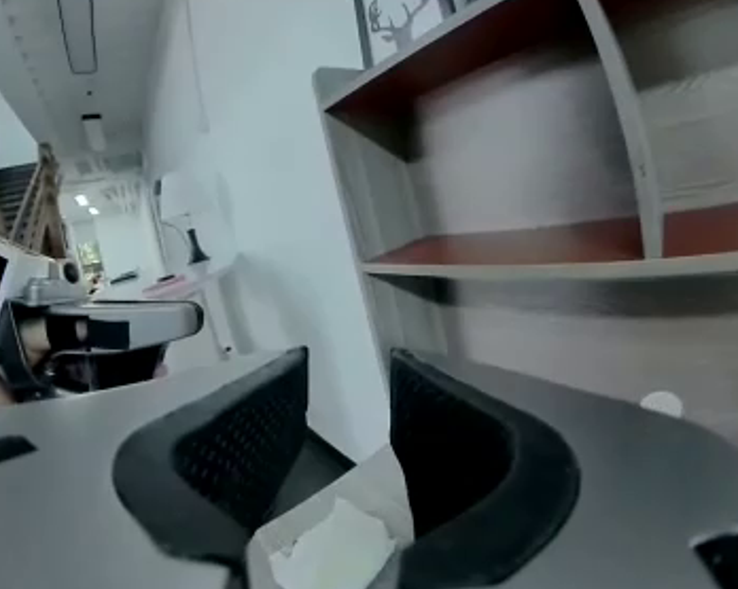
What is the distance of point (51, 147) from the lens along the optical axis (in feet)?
9.231

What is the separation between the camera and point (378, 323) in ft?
1.432

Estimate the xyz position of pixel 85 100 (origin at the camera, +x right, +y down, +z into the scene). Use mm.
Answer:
(-2989, -1818, 2182)

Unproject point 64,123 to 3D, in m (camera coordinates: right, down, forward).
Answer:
(-3.610, -1.745, 2.443)

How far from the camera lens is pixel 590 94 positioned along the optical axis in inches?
9.66

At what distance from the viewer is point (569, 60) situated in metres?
0.241

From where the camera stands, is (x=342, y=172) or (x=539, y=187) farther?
(x=342, y=172)

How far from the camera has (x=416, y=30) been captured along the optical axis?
12.22 inches

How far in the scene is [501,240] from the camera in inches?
13.54

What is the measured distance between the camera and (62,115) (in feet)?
7.358

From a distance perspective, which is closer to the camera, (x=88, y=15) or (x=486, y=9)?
(x=486, y=9)

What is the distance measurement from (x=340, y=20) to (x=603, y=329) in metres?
0.609

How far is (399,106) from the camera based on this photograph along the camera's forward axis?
41.0 centimetres

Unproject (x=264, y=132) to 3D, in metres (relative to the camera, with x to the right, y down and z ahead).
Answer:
(-0.283, -0.424, 0.749)

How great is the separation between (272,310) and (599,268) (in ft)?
3.386

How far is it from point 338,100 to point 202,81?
44.68 inches

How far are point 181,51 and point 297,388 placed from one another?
73.87 inches

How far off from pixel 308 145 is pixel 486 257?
19.32 inches

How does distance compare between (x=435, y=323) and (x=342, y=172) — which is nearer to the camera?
(x=342, y=172)

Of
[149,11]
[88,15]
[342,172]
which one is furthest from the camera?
[149,11]

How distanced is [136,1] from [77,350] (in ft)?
8.651

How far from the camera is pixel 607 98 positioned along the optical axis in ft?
0.775

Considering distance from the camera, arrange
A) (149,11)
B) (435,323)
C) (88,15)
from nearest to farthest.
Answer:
1. (435,323)
2. (88,15)
3. (149,11)
